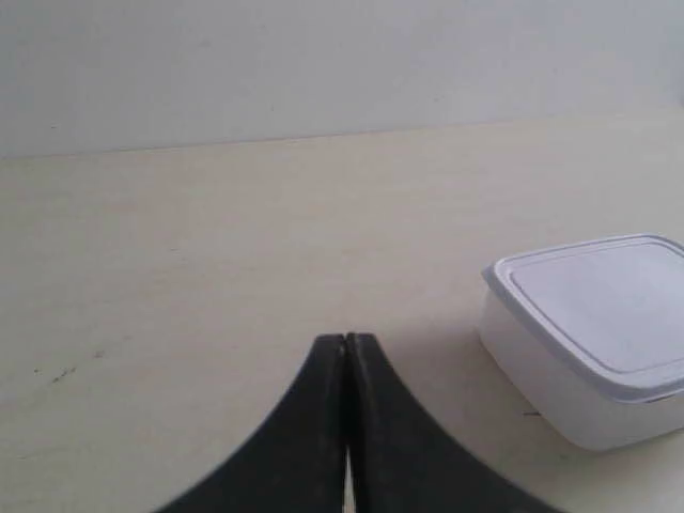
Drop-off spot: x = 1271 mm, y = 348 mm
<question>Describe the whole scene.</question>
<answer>A pale, mostly empty surface with a few dark marks stretches back to a plain light wall. A white container with a closed lid sits on the right, partly cut off by the edge of the picture. Dark gripper fingers reach in from the bottom.</answer>
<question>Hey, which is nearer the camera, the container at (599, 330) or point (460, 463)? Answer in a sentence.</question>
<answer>From the camera's viewpoint, the closer of the container at (599, 330) and point (460, 463) is point (460, 463).</answer>
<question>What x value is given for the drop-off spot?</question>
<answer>The x value for the drop-off spot is 1271 mm.</answer>
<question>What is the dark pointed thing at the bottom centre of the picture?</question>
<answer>It is the gripper's fingers.</answer>
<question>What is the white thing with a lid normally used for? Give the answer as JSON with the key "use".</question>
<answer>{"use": "storing things, such as food"}</answer>
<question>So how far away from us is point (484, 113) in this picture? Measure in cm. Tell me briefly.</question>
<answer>The image puts point (484, 113) at a depth of 81.3 cm.</answer>
